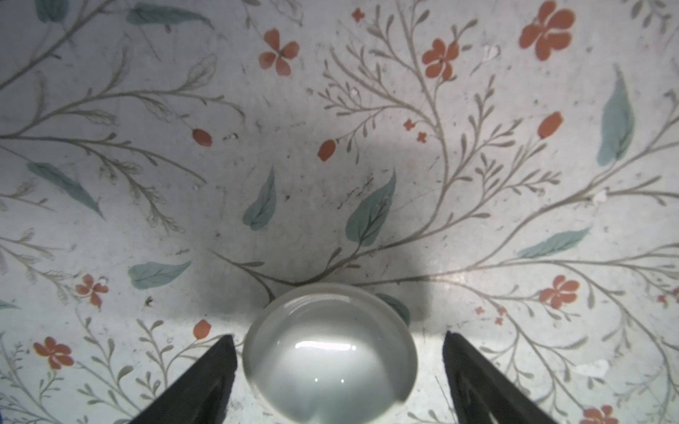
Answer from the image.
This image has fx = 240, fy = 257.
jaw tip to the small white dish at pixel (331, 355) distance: 0.9 cm.
